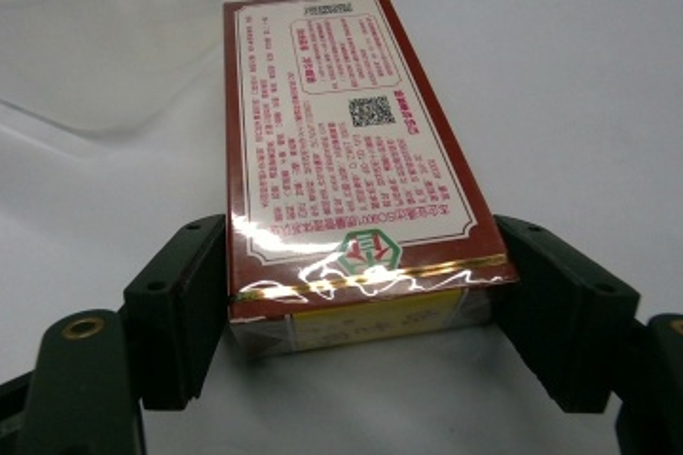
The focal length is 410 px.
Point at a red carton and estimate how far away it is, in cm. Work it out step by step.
Location: (348, 171)
Edge pixels: (226, 178), (469, 171)
Apparent size = sqrt((469 - 226)**2 + (178 - 171)**2) = 243 px
Physical size ~ 5.1 cm
Depth = focal length * physical size / apparent size = 410 * 5.1 / 243 = 8.6 cm
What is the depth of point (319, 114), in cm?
9.8
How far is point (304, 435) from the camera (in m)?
0.090
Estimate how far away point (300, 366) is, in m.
0.098
